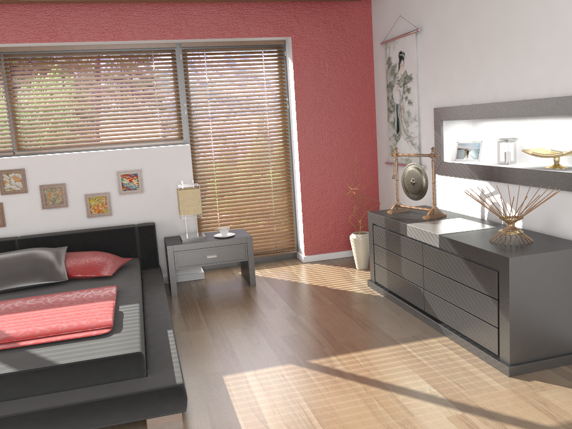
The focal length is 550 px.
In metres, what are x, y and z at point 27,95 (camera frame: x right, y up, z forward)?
(-2.21, 1.01, 4.68)

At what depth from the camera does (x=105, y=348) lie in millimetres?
2655

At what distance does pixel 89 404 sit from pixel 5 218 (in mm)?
2623

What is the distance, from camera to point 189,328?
374 cm

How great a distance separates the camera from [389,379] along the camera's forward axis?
2818 millimetres

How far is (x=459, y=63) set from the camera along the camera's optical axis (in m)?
3.87

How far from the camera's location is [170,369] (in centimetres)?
267

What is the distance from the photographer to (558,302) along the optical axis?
2.81m

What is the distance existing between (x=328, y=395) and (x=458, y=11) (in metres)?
2.74

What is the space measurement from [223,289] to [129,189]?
3.86 feet

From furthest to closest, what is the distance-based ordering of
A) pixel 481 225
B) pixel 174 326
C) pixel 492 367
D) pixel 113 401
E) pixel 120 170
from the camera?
pixel 120 170 > pixel 174 326 > pixel 481 225 > pixel 492 367 > pixel 113 401

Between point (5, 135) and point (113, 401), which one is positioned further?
point (5, 135)

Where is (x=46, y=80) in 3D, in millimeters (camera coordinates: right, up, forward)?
(-2027, 1137, 4650)

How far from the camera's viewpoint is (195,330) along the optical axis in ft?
12.1

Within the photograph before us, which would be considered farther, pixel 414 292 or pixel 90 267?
pixel 90 267

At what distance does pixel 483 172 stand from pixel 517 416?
1778 mm

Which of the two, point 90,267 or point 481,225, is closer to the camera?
point 481,225

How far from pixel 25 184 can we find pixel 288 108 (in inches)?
95.0

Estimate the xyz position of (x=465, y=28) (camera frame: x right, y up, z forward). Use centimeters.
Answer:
(123, 128, 376)

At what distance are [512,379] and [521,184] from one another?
122cm

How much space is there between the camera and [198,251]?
14.7 ft

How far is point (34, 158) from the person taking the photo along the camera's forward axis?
4.46 meters

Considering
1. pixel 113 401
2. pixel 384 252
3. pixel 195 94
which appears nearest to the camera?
pixel 113 401
